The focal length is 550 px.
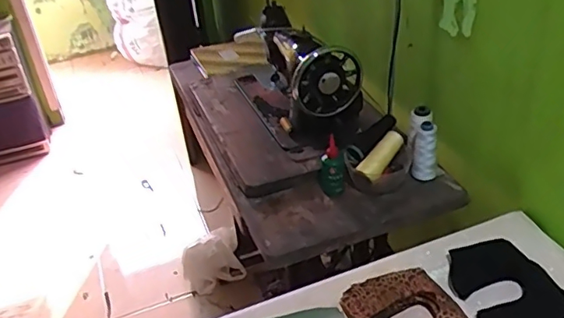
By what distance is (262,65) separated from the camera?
5.141 feet

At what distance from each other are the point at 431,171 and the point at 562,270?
11.79 inches

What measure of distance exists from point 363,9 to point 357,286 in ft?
2.813

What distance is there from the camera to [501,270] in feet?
2.683

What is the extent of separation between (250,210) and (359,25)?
0.652 meters

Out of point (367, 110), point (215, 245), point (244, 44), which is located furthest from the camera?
point (215, 245)

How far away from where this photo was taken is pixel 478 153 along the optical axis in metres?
1.041

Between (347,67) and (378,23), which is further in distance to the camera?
(378,23)

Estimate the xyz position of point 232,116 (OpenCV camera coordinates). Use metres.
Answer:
(-0.119, -0.102, 1.325)

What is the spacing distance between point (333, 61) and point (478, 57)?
0.261 m

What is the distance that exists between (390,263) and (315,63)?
1.280 ft

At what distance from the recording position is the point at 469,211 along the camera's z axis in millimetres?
1071

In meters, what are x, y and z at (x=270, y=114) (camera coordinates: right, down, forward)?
(-0.026, -0.101, 1.268)

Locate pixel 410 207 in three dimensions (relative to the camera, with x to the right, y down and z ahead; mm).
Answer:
(231, 88, 994)

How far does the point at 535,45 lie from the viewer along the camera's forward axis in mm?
834

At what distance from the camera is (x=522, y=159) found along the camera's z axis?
3.048 feet

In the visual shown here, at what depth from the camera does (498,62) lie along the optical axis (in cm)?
93.9

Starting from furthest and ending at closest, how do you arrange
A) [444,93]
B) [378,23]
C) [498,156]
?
[378,23] > [444,93] > [498,156]

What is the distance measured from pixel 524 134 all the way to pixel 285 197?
436 mm

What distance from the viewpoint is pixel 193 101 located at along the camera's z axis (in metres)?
1.454

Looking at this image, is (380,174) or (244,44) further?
(244,44)

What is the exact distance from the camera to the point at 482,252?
842 millimetres
